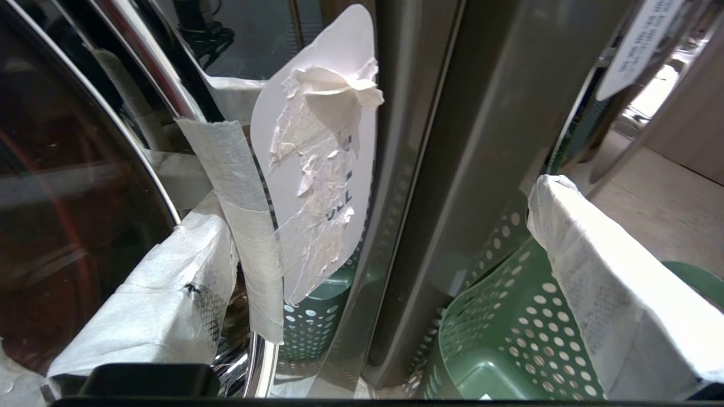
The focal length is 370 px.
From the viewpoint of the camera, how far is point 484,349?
1.984 feet

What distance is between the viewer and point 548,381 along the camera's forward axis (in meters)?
0.538

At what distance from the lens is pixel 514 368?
584 millimetres

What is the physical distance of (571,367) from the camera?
500 millimetres

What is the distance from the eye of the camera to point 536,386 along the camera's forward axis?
56.0 cm

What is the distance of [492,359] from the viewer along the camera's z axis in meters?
0.603
